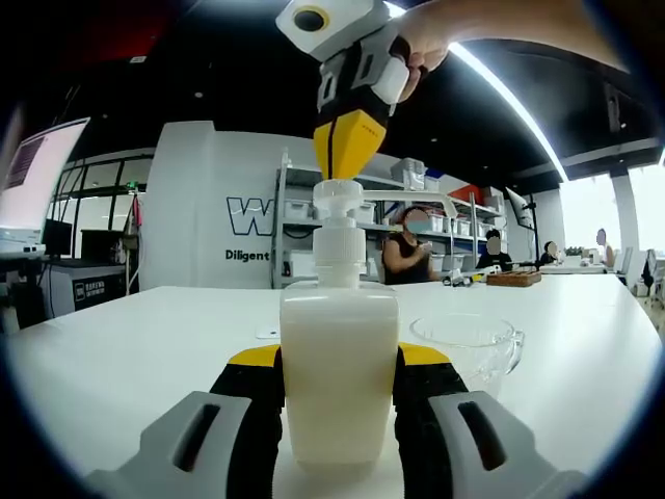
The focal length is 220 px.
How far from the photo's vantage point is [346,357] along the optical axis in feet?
0.30

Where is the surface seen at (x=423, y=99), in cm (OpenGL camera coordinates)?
(99.3, 175.0, -195.8)

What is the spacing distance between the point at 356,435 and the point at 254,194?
2730 mm

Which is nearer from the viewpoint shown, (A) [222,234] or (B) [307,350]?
(B) [307,350]

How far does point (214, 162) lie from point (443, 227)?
3166 mm

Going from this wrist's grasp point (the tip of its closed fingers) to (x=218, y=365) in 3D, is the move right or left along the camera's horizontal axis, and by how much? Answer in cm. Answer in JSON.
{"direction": "left", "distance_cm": 14.9}

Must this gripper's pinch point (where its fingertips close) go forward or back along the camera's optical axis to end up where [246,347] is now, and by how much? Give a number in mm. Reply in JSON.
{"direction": "forward", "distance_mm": 169}

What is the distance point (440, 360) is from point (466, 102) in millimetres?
2939

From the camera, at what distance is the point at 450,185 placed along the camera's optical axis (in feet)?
11.73

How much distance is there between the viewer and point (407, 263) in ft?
4.77

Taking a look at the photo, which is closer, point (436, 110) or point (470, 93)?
point (470, 93)

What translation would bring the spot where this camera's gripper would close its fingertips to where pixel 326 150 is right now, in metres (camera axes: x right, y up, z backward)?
(-0.004, 0.115, -0.008)

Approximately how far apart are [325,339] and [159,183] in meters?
2.92

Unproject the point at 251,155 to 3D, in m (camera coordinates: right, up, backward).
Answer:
(-1.098, 1.220, -2.482)

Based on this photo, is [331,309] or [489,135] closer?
[331,309]

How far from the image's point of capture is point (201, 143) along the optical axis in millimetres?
2148

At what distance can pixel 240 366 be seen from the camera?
8.1 cm

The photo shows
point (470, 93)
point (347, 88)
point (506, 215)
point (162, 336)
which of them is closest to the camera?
point (347, 88)

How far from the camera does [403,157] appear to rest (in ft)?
10.49

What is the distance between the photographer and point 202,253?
2209mm

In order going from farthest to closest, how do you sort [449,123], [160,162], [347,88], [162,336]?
1. [449,123]
2. [160,162]
3. [162,336]
4. [347,88]

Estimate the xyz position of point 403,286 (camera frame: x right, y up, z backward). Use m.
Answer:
(0.340, -0.184, -1.087)

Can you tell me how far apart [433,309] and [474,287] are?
0.49 metres

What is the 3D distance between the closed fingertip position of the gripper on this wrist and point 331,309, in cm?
3.9

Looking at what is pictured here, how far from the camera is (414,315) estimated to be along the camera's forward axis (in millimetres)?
509

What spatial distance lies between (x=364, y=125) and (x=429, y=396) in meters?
0.14

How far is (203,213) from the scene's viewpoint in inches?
87.74
